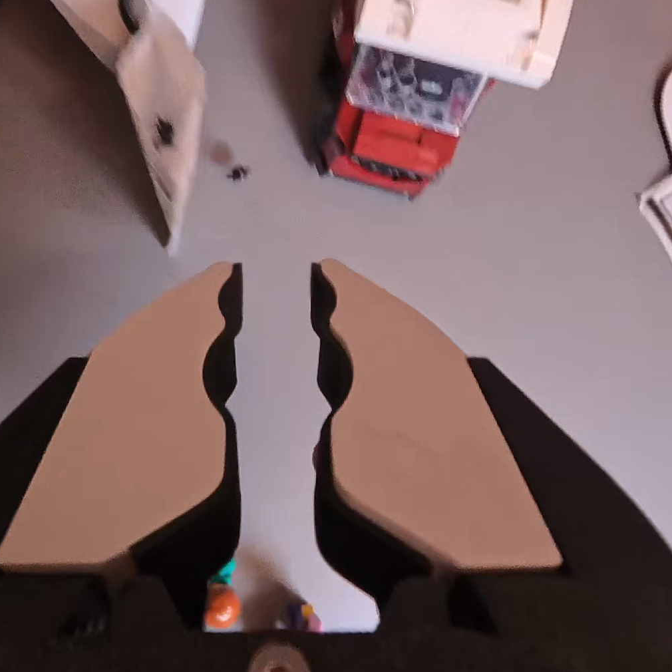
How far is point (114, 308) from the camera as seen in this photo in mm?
210

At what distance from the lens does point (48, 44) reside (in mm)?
206

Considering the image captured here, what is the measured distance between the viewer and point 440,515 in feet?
0.236

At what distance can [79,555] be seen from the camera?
62 millimetres

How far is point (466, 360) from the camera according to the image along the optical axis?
0.323 ft

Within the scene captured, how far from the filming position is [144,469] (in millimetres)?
73

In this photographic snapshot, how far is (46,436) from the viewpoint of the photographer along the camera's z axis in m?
0.076

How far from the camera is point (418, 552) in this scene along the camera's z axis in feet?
0.222

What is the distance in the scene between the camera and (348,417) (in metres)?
0.084
